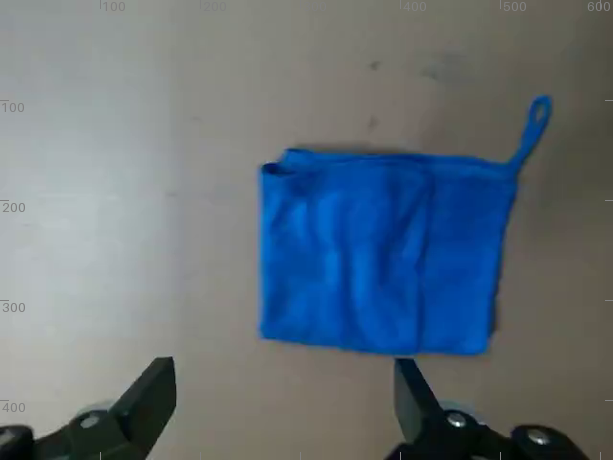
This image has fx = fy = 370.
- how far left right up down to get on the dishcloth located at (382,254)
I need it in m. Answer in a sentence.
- For the TCP to aim directly at the dishcloth located at (382,254), the required in-plane correction is 0.060 m to the right and 0.027 m up.
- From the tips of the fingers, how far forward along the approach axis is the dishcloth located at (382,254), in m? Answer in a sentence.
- Along where the gripper points, the separation between its tips and the dishcloth located at (382,254) is 0.105 m.
